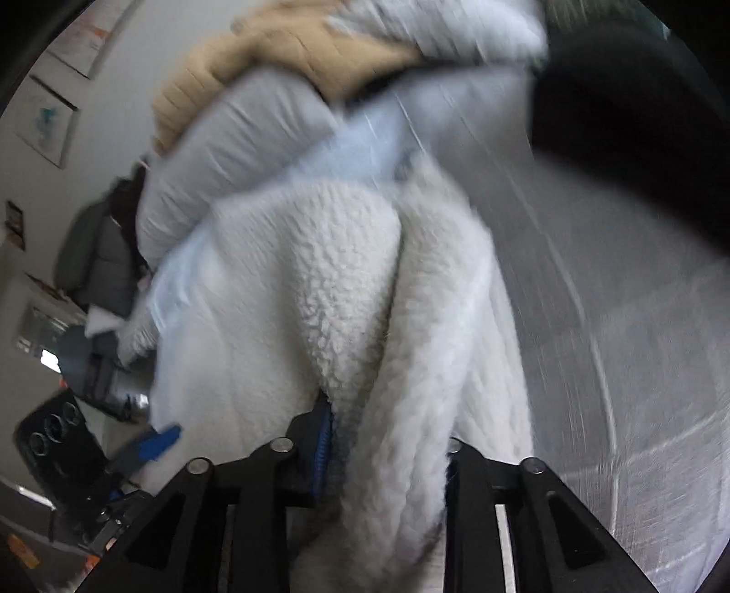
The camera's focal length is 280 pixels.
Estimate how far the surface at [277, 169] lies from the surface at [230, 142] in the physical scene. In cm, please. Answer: 11.7 cm
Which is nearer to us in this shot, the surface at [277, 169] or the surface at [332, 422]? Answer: the surface at [332, 422]
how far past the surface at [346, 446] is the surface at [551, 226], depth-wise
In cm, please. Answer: 4.5 cm
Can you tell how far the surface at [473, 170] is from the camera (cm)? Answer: 20.6 cm
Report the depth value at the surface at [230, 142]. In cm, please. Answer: 40.3 cm
